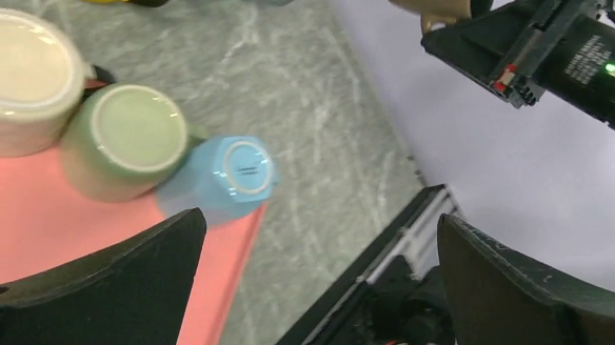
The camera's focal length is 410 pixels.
**If I'm facing the camera, should I look to my left or right of the light blue ceramic mug at pixel (225, 179) to find the green mug at pixel (130, 137)?**
right

**If the arm swaps the places of the light blue ceramic mug at pixel (225, 179) and the green mug at pixel (130, 137), which way does the light blue ceramic mug at pixel (225, 179) travel in the image, left or right?**
left

